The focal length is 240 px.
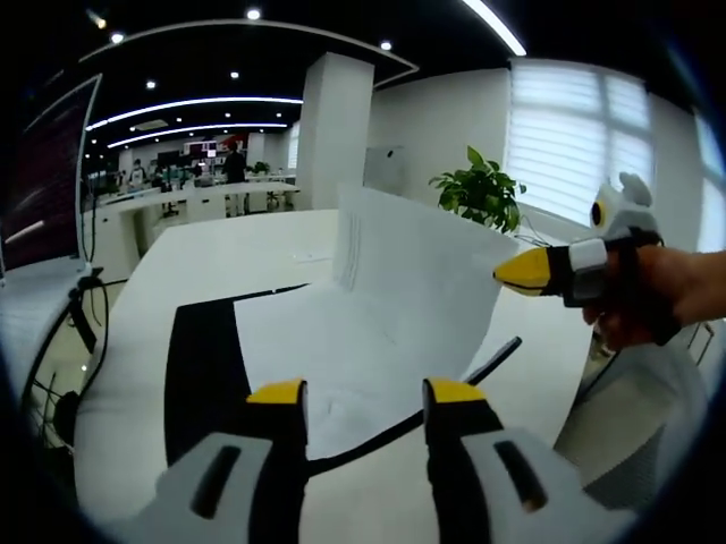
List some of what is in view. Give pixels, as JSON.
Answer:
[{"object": "raised page", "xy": [408, 273]}]

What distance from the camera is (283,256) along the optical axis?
558 mm

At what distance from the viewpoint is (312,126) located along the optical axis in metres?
2.473

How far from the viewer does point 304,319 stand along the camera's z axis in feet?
1.100

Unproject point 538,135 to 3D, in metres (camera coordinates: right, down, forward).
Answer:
(1.748, -1.379, 1.645)

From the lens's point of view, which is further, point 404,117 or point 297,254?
point 404,117

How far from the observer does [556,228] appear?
5.693 ft

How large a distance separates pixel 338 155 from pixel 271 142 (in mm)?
4631

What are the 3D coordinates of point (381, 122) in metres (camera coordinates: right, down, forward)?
(0.265, -2.465, 3.410)

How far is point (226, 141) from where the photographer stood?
5.166m

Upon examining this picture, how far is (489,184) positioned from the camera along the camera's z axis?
81.3 centimetres

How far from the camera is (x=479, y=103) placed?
81.35 inches

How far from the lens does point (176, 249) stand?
1.767ft

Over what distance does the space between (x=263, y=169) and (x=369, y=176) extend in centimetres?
279.2

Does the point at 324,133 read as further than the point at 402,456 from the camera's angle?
Yes

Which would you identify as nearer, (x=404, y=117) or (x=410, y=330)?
(x=410, y=330)

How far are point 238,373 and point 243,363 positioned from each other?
16 mm

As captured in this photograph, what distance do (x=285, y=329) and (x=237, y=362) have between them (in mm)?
85
